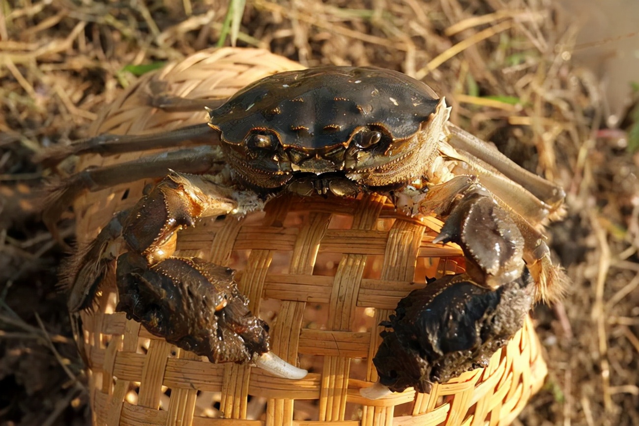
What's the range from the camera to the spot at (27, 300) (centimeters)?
37.8
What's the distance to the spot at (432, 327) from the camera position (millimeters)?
236
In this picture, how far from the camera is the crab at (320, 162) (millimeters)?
261
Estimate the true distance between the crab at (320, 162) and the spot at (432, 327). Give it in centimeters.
5.9
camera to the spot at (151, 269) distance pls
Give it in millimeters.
254
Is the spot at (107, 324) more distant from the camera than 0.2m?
Yep.
